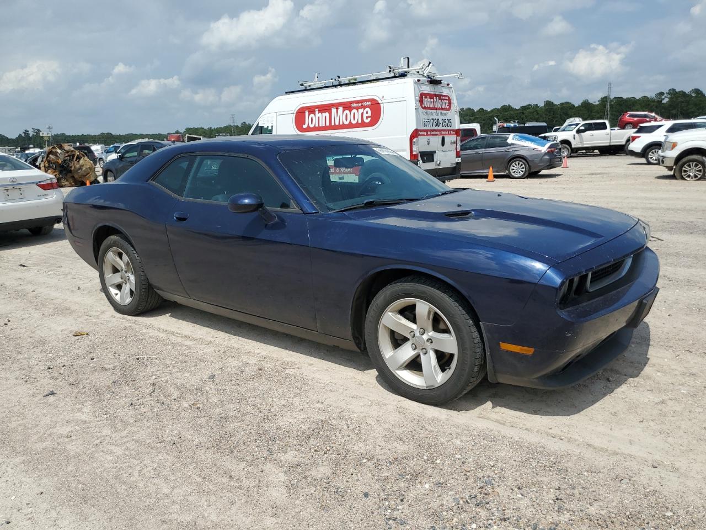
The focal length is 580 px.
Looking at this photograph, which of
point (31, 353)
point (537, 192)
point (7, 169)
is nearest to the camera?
point (31, 353)

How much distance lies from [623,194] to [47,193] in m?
11.3

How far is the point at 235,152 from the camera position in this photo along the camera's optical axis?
4.44 meters

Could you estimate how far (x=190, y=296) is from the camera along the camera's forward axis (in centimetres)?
474

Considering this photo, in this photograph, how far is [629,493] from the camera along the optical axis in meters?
2.61

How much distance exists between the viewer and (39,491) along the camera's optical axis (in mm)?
2834

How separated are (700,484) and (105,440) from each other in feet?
9.98

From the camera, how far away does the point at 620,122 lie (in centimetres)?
3822

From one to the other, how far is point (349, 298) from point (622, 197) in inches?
399

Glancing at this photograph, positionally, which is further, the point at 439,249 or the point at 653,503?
the point at 439,249

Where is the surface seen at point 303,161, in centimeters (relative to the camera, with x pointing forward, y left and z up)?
(422, 36, 75)

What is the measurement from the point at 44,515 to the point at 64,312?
133 inches

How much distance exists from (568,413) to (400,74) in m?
10.7

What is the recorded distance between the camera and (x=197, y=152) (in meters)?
4.76

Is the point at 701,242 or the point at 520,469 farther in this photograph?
the point at 701,242

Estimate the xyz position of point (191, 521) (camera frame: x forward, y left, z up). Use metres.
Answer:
(2.57, 0.71, -1.13)

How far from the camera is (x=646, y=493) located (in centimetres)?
260

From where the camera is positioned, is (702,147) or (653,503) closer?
(653,503)

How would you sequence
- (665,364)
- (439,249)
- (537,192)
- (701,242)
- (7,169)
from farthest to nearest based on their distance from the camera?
(537,192)
(7,169)
(701,242)
(665,364)
(439,249)

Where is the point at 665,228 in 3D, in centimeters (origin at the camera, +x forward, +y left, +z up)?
(845, -453, 52)

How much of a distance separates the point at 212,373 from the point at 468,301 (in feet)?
6.42

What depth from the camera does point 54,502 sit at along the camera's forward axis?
2.75m

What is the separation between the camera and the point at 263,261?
4035 millimetres
